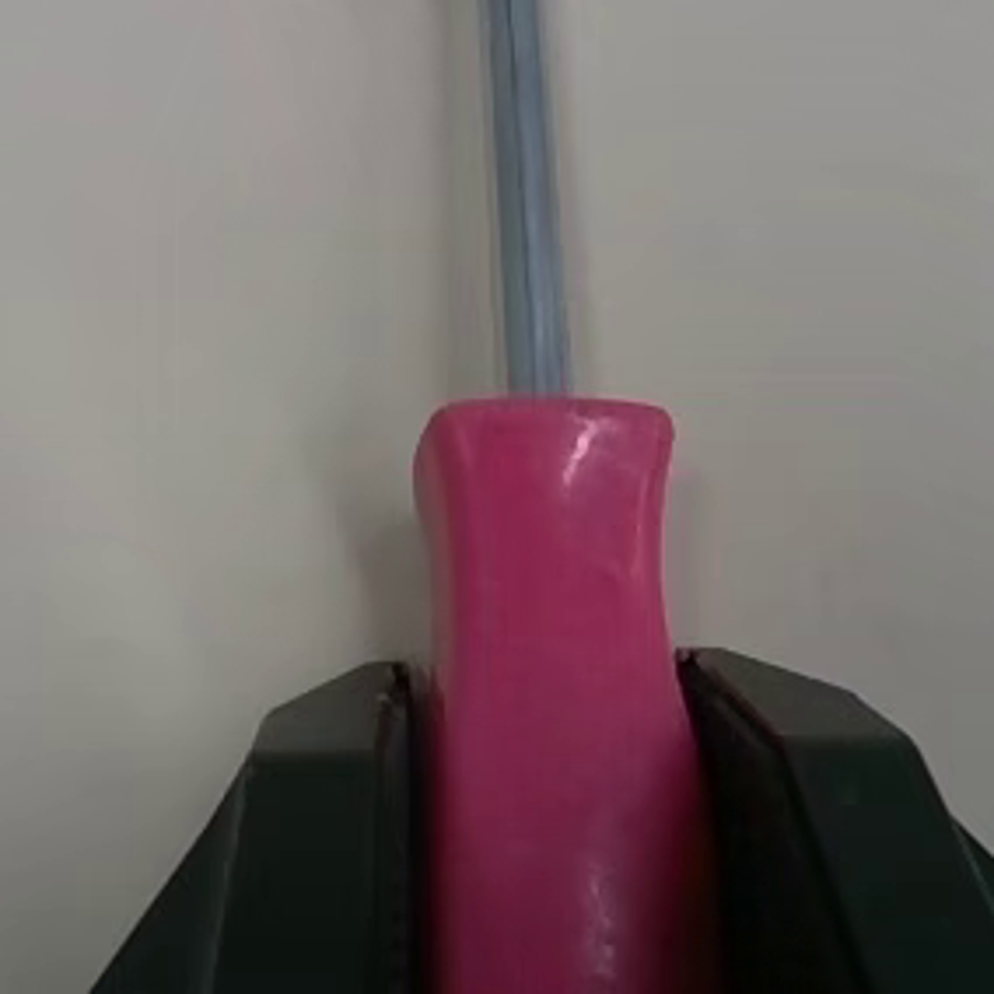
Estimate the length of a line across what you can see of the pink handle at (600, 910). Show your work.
Physical size ≈ 1.6 cm
Edges: (428, 921), (711, 904)
Size in pixels = √((711 - 428)² + (921 - 904)²) = 284 px
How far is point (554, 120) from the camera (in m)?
0.120
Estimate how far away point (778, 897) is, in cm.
7.1
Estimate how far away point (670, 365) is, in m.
0.112
